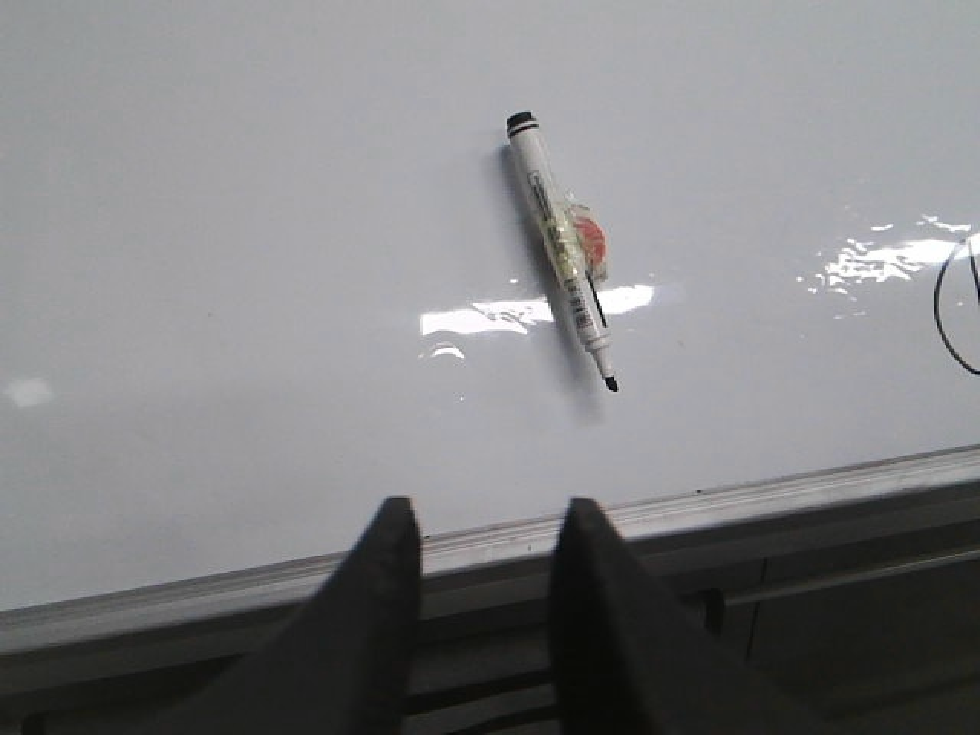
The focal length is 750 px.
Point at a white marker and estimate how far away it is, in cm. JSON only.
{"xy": [548, 205], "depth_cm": 35.0}
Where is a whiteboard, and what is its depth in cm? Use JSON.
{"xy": [277, 320], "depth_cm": 35.3}
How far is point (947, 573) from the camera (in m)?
0.507
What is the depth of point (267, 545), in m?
0.349
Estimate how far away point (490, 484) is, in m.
0.366
